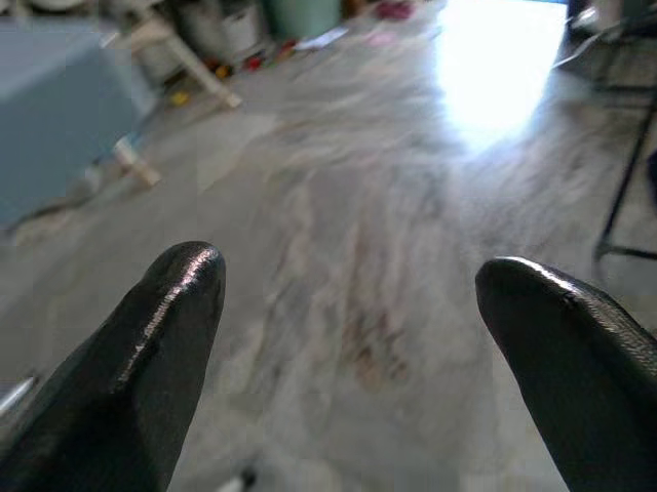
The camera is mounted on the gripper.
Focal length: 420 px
Q: Which is closer to the camera if you compare pixel [525, 203] and pixel [298, 359]?
A: Pixel [298, 359].
Q: For this image, determine the depth of pixel [350, 469].
A: 745 millimeters.
Q: what's the real distance pixel [298, 359] to pixel [299, 279]
A: 212 millimeters.
Q: depth from camera for pixel [395, 194]
A: 1189 millimeters.
Q: Tell me the distance from the camera to pixel [299, 279].
A: 1014 millimeters.
Q: Determine whether pixel [358, 466] is positioned at a distance of less than 400 millimeters from the camera.
A: No.
Q: please estimate depth for pixel [503, 227]
A: 1064 millimeters.
